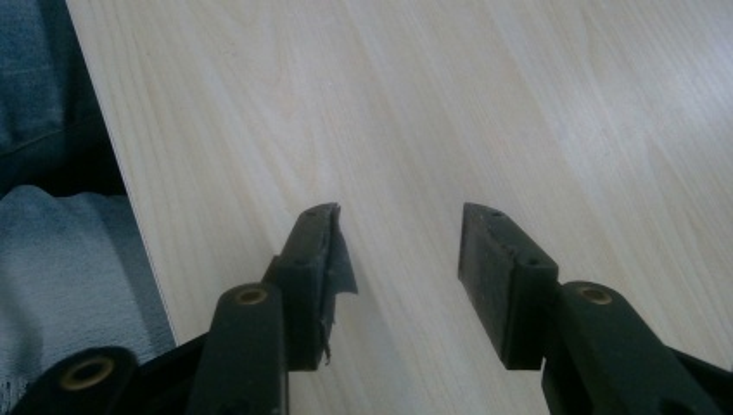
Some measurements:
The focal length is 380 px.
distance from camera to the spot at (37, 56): 17 centimetres
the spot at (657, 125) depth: 22 centimetres
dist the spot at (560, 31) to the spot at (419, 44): 9 centimetres
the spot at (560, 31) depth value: 21 centimetres
